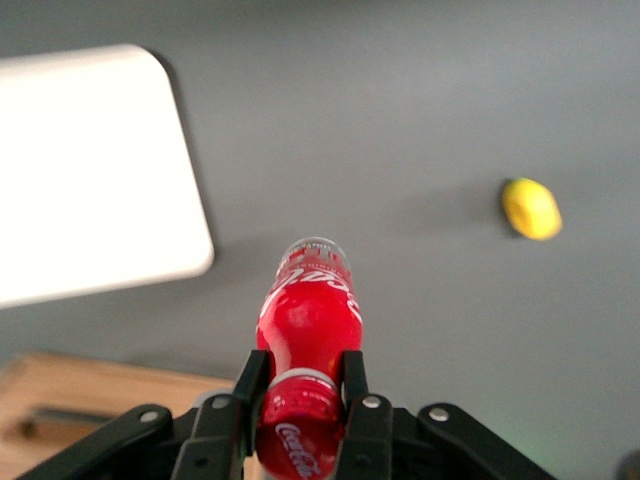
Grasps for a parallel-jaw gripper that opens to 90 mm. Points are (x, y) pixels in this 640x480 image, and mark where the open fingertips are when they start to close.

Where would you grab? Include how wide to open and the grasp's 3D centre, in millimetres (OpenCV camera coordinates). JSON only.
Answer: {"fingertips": [[501, 219], [552, 197]], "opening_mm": 72, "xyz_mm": [264, -42, 500]}

